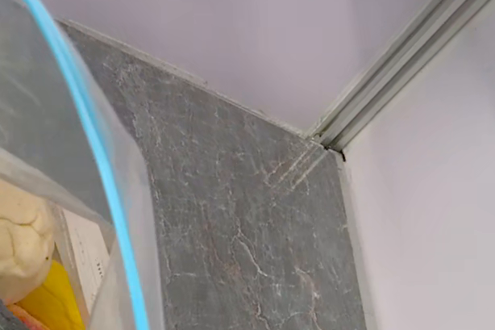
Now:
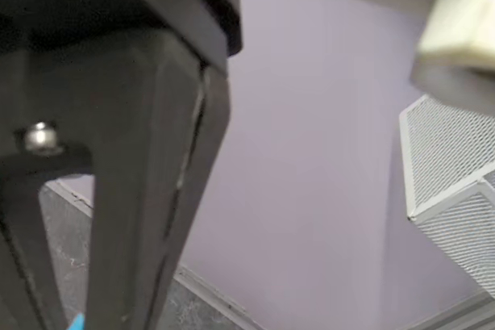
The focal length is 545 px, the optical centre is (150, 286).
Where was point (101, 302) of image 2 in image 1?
moved
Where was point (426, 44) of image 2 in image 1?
moved
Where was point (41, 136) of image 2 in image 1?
moved
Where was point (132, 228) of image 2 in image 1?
moved
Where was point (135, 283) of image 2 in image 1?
moved
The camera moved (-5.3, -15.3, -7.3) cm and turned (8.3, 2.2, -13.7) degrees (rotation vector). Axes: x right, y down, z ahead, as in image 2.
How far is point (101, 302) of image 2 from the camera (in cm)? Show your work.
Same point in image 1: it moved, so can't triangulate
Depth ≈ 10.7 cm
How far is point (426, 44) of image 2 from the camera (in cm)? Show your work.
Same point in image 1: it moved, so can't triangulate
Depth ≈ 8.2 cm
